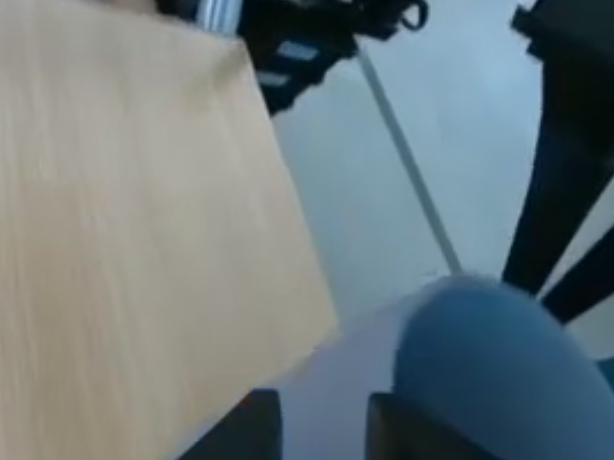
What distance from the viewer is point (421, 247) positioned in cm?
206.0

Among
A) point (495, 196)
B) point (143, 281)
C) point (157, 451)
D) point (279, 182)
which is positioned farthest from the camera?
point (495, 196)

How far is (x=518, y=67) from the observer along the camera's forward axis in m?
2.865

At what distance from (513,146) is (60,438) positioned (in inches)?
99.48

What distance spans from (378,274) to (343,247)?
0.119 metres

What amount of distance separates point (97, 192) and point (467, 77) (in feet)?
8.184

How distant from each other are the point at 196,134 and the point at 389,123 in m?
1.996

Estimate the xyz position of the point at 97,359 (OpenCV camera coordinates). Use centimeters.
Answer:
(-5.7, 3.5, 19.8)

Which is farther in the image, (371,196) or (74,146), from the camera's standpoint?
(371,196)

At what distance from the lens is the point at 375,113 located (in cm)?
221.4

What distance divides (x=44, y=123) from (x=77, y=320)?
6.5 centimetres

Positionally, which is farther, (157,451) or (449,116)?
(449,116)

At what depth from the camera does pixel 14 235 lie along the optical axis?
0.199 meters

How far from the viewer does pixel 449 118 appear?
7.855 ft

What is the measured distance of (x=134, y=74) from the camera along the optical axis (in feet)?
0.859

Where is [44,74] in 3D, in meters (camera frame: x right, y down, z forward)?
(-0.083, -0.049, 0.233)

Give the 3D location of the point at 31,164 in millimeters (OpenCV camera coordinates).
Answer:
(-80, -19, 214)

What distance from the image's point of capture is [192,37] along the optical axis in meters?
0.294

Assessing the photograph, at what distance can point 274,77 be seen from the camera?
2.258ft

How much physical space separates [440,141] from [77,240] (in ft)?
7.023

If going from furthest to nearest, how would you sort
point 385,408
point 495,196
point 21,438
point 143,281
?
point 495,196
point 143,281
point 21,438
point 385,408

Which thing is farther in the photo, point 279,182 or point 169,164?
point 279,182

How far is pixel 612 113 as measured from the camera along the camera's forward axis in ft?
0.515
